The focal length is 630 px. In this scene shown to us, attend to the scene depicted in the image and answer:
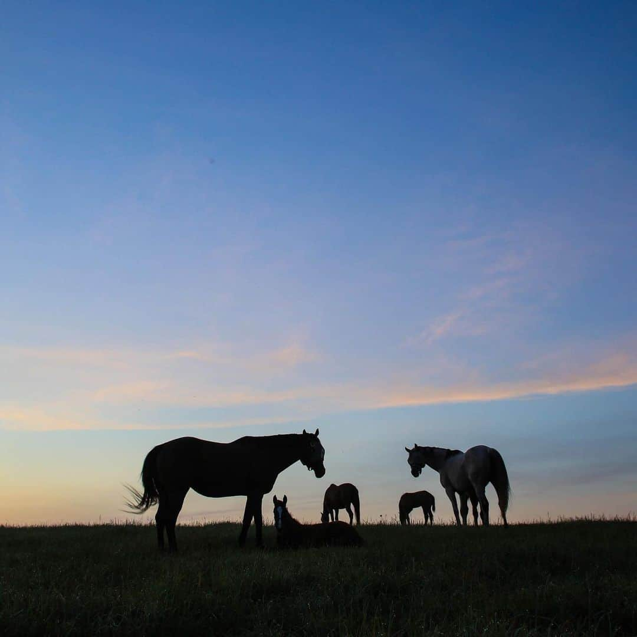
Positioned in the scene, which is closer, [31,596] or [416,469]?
[31,596]

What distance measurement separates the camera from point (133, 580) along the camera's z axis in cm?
920

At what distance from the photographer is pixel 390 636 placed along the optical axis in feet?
21.3

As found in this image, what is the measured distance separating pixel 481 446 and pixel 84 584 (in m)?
13.7

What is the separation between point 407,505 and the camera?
976 inches

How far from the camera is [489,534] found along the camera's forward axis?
15203mm

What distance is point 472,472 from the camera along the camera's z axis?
765 inches

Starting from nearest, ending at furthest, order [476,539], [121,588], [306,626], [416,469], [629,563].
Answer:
[306,626], [121,588], [629,563], [476,539], [416,469]

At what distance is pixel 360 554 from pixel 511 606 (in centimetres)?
376

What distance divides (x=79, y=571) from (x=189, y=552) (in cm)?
287

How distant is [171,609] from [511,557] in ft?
20.4

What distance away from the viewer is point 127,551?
41.3 feet

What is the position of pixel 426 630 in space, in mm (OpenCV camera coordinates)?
(1207, 3495, 7039)

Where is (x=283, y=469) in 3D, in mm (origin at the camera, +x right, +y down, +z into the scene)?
(-877, 3768, 15695)

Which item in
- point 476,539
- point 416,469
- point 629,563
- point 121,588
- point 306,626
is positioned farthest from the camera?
point 416,469

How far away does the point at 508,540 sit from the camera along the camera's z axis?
12859 mm

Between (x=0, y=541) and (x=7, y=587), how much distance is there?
25.5 ft

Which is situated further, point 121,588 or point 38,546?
point 38,546

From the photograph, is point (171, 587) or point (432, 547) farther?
point (432, 547)

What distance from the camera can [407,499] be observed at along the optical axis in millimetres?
24828

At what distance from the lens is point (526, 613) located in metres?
7.44

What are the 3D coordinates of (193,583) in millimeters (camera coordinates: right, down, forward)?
(-1694, 3575, 8484)

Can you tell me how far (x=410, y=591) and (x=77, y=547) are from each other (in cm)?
793
